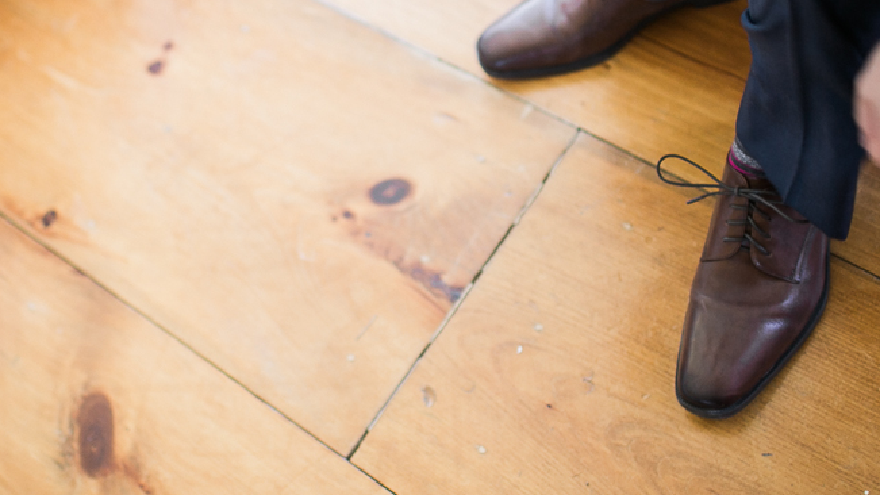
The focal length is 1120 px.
Ranking the brown leather dress shoe at (748,291) and the shoe sole at (634,31) by depth, the farther comes out as the shoe sole.
The range from the camera to the spot at pixel (667,298) is 934 mm.
Of the spot at pixel (438,7) and the spot at pixel (636,417), the more distant from the viewpoint is the spot at pixel (438,7).
